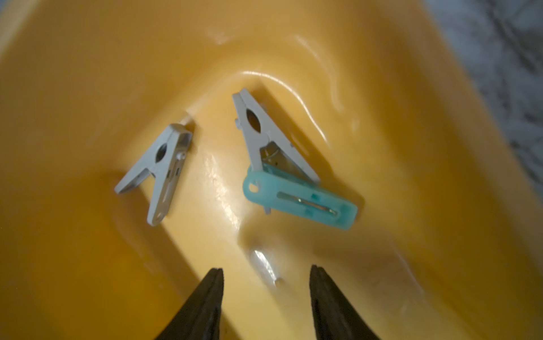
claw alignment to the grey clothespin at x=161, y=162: Left by 5.8cm / up by 4.5cm
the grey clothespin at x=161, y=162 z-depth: 10.2cm
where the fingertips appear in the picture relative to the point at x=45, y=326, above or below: Above
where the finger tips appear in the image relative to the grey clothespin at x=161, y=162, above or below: Below
